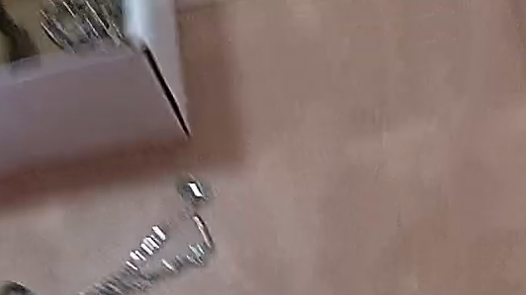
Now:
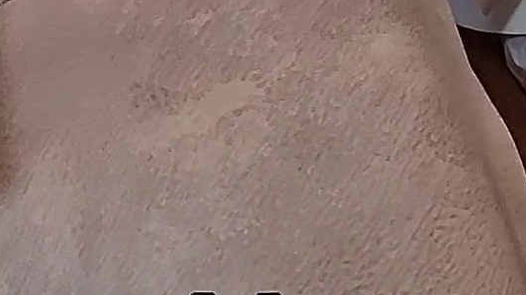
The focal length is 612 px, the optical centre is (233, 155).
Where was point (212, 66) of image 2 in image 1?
[407, 104]
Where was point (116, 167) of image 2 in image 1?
[332, 165]
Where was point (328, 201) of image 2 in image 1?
[480, 216]
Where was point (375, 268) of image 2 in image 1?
[505, 265]
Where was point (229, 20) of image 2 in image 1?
[420, 71]
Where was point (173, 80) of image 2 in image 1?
[378, 109]
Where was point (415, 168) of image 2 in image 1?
out of view
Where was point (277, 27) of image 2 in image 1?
[454, 85]
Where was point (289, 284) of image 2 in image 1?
[450, 267]
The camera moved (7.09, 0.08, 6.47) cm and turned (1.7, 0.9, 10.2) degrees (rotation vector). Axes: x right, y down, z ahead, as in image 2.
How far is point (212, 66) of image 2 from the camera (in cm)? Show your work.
Same point in image 1: (407, 104)
Lens distortion: small
With the camera's turn undone = (407, 104) rotated by (-1.7, -0.9, -10.2) degrees = (386, 93)
Shift in x = 386 - 212 = 174 px
Pixels from centre = 386 - 233 = 153 px
Depth = (focal length * move right - pixels from centre * move ahead) / shift = (612 * 7.09 - 153 * 6.47) / 174 = (4339.08 - 989.91) / 174 = 3349.17 / 174 = 19.2 cm
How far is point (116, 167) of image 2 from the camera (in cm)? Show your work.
Same point in image 1: (332, 165)
Lens distortion: small
With the camera's turn undone = (332, 165) rotated by (-1.7, -0.9, -10.2) degrees = (324, 166)
Shift in x = 324 - 116 = 208 px
Pixels from centre = 324 - 233 = 91 px
Depth = (focal length * move right - pixels from centre * move ahead) / shift = (612 * 7.09 - 91 * 6.47) / 208 = (4339.08 - 588.77) / 208 = 3750.31 / 208 = 18.0 cm
